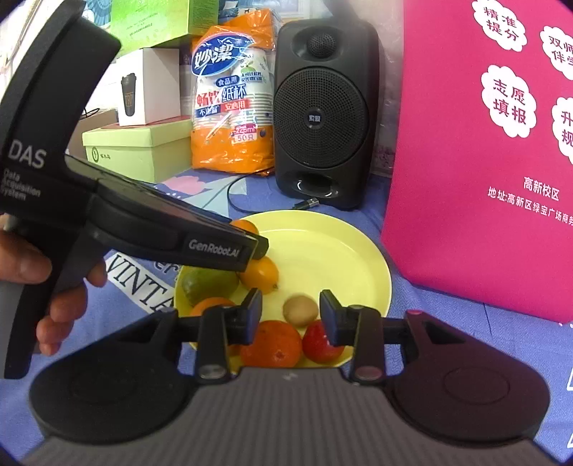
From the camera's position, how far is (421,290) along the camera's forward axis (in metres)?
0.219

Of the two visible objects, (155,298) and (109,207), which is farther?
(155,298)

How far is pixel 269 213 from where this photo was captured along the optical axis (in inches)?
11.48

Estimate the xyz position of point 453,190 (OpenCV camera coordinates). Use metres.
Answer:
(0.136, -0.033, 0.188)

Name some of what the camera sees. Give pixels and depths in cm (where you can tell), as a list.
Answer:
- small brown fruit [300, 310]: 19.7 cm
- yellow plate [322, 244]: 27.4 cm
- red tomato [321, 342]

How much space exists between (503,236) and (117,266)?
38.3cm

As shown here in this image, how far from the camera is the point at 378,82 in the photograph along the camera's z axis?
0.805 feet

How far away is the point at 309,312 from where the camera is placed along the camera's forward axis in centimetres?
19.6

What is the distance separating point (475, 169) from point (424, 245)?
3.15 inches

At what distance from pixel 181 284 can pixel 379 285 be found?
0.170 metres

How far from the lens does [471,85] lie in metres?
0.168

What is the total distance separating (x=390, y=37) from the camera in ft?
0.944

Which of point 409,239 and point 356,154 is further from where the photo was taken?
point 356,154

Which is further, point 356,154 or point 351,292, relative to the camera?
point 356,154

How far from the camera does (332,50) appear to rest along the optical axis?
24.2 cm

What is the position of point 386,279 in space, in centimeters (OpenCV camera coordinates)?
(8.1, 4.1, 20.7)

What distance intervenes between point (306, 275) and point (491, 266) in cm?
17.4

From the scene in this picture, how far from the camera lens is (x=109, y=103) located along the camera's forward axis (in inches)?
22.93
